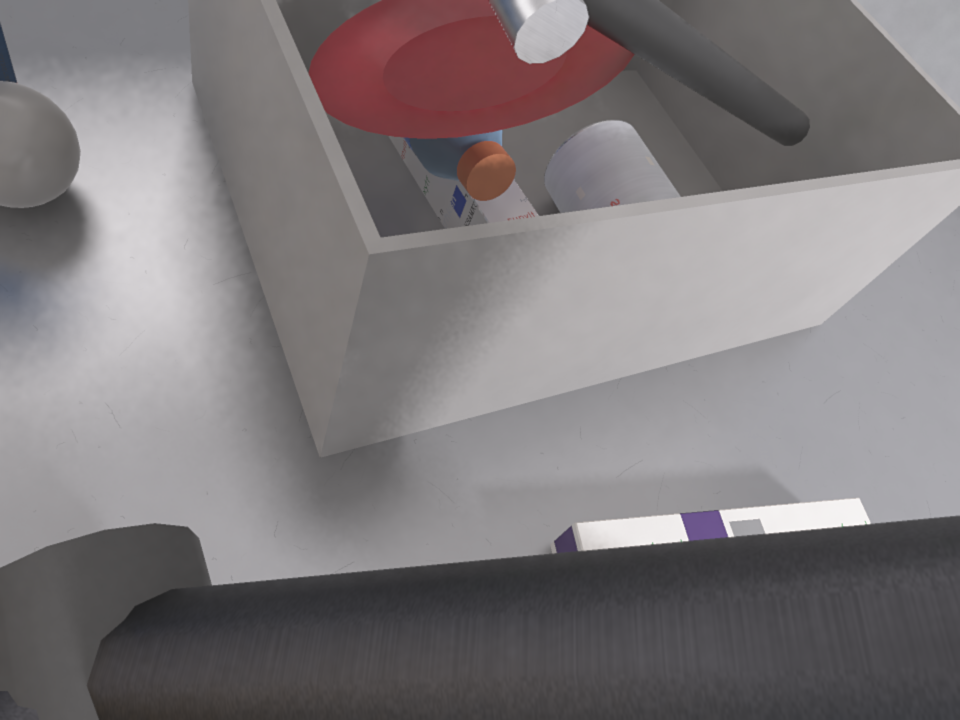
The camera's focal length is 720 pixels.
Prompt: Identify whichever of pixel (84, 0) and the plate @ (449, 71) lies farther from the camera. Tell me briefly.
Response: Farther: pixel (84, 0)

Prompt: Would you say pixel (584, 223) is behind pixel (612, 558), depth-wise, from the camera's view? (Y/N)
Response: Y

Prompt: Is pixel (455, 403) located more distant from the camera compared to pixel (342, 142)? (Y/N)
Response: N

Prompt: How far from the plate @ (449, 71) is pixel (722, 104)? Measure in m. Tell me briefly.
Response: About 0.160 meters.

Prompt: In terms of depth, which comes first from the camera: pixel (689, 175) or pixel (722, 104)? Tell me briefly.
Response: Pixel (722, 104), it seems.

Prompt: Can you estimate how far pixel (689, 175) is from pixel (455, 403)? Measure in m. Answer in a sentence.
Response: The distance is about 0.338 meters.

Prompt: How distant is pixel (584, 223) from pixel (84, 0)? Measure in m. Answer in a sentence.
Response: It's about 0.451 meters.

